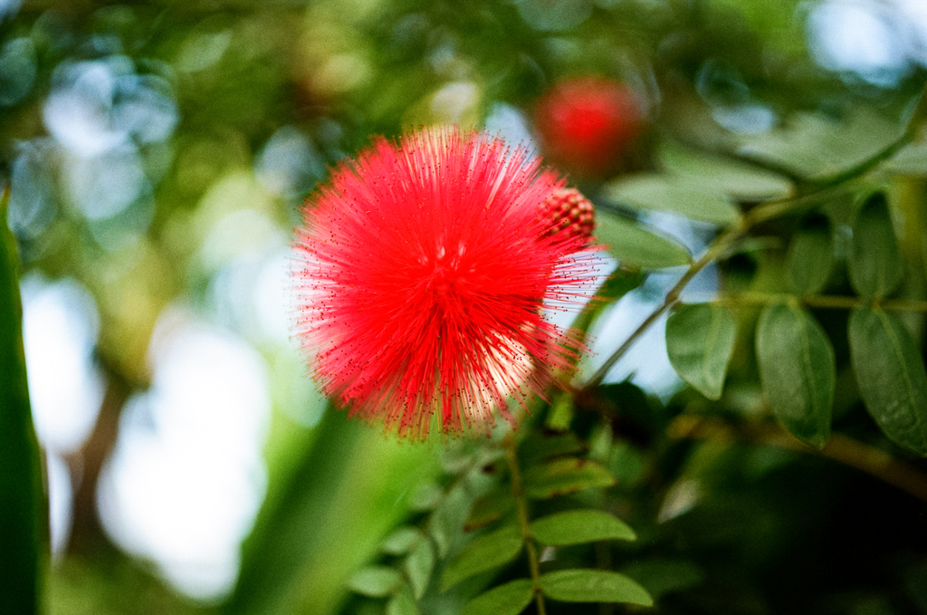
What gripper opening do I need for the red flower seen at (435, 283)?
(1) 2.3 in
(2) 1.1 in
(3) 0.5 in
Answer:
(1) 2.3 in
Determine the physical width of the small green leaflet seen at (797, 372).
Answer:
0.6 in
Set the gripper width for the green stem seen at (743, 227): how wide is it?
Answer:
0.1 in
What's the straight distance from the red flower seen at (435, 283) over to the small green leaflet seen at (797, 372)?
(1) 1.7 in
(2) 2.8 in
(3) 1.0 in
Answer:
(2) 2.8 in
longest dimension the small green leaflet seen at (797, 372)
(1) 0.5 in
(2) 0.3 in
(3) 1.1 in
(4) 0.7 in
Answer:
(3) 1.1 in
